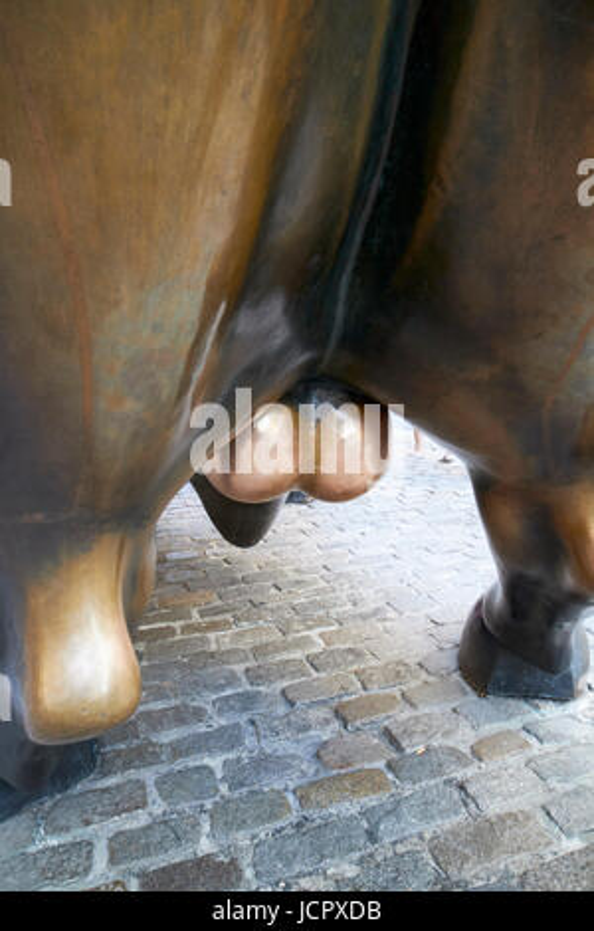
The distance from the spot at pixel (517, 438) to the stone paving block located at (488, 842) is 77 cm.
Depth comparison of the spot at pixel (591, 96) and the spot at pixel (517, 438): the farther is the spot at pixel (517, 438).
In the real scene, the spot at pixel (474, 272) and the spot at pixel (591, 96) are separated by 26 cm, point to point.
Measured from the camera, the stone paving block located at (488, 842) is 157 cm away.
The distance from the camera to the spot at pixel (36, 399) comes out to 95 cm.
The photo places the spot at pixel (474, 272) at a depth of 116 cm.
